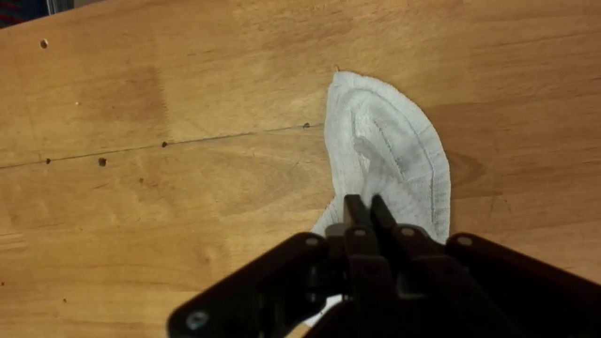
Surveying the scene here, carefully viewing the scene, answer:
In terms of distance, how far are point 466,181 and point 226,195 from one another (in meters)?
0.212

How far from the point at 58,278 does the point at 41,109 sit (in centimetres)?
19.3

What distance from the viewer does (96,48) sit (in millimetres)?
336

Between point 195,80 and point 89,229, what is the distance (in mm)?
206

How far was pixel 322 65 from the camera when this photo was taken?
0.946ft

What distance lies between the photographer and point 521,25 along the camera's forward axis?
25.0 centimetres

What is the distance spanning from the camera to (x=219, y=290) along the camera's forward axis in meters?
0.095

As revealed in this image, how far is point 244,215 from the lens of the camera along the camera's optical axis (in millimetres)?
328

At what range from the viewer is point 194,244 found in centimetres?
34.7

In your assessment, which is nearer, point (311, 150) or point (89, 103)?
point (311, 150)

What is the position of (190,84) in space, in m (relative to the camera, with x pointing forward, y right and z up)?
(0.319, -0.104, 0.080)

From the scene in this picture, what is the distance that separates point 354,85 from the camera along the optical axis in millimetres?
274

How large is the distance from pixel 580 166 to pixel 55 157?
486 millimetres

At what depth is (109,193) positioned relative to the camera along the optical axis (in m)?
0.361

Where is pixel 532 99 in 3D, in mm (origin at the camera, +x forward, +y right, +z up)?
(257, 171, 54)

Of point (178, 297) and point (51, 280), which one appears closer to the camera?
point (178, 297)

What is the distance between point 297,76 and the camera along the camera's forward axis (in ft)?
0.967

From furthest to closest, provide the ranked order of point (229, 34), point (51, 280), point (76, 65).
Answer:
point (51, 280) > point (76, 65) > point (229, 34)

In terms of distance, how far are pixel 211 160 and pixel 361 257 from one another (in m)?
0.249

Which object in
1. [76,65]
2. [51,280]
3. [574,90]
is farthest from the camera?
[51,280]

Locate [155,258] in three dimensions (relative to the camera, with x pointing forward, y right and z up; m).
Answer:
(0.361, -0.154, -0.092)

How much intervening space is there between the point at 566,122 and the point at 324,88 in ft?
0.599

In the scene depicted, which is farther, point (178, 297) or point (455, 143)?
point (178, 297)
